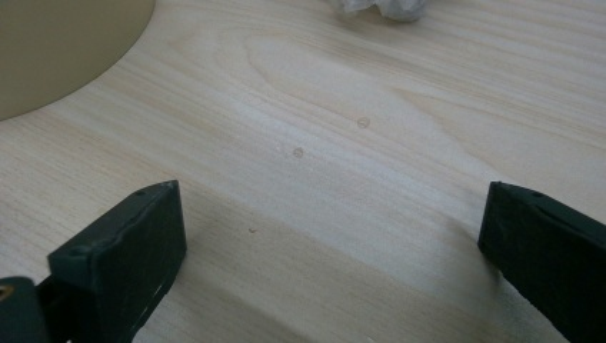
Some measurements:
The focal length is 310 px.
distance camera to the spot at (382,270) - 9.4 centimetres
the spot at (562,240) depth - 6.2 centimetres
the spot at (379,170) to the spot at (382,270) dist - 3.4 centimetres
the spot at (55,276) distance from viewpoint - 5.0 centimetres
